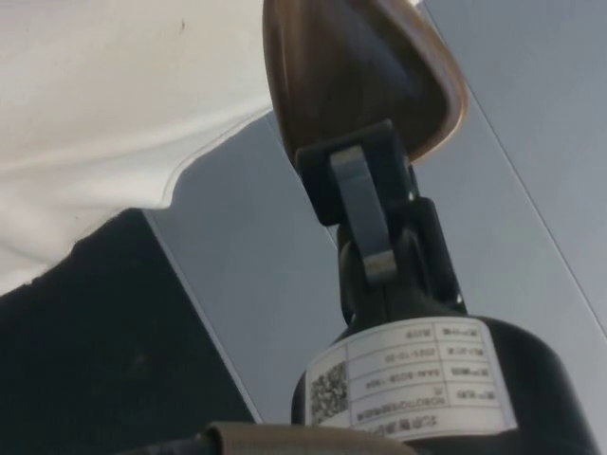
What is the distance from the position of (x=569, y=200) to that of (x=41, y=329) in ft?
3.68

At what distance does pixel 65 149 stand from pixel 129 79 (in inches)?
3.70

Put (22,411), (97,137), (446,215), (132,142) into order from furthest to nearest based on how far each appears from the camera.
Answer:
(22,411)
(446,215)
(132,142)
(97,137)

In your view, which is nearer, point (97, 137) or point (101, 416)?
point (97, 137)

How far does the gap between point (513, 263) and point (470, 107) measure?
1.010ft

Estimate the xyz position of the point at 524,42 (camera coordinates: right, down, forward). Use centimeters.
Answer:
(38.7, -34.5, 102.5)

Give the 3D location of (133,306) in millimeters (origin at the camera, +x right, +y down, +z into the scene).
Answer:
(-407, 163, 1371)

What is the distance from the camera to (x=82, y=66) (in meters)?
0.33

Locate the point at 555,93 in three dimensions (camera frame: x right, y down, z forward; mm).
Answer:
(442, -256, 1029)

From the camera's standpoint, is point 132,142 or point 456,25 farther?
point 456,25

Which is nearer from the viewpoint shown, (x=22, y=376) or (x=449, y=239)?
(x=449, y=239)

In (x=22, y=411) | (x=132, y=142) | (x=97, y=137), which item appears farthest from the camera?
(x=22, y=411)

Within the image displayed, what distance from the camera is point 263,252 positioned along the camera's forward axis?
1.33 meters

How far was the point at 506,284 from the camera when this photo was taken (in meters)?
1.13

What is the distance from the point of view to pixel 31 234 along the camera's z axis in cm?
60.5

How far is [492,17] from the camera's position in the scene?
1031mm

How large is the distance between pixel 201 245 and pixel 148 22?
1083mm

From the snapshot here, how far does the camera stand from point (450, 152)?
3.641 feet

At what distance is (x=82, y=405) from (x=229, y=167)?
0.62 metres

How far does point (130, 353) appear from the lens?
53.03 inches

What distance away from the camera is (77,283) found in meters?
1.33

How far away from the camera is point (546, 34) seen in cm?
101.2

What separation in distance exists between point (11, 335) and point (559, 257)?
113.7 centimetres
